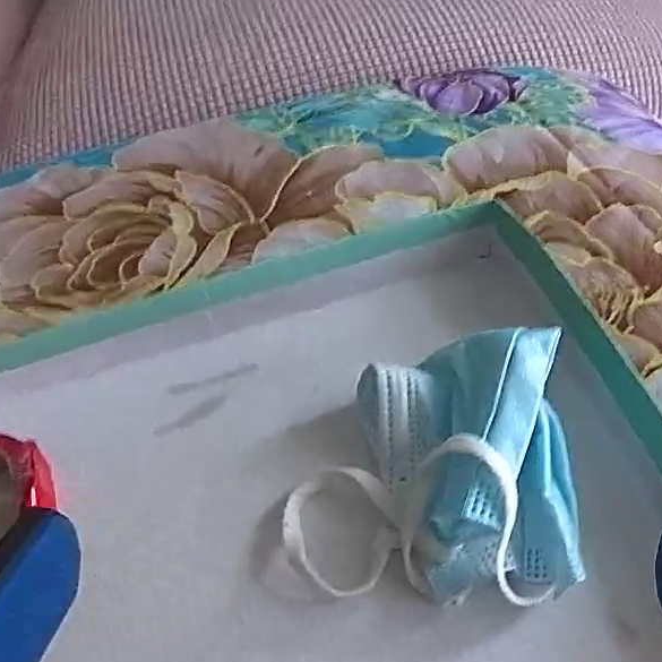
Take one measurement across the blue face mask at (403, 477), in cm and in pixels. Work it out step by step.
Physical size ≈ 8.9 cm
Endpoints: (296, 489), (568, 461)
Size in pixels = √((568 - 296)² + (489 - 461)²) = 273 px
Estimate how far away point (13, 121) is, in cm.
46.0
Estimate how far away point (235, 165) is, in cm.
35.6
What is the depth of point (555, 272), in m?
0.250
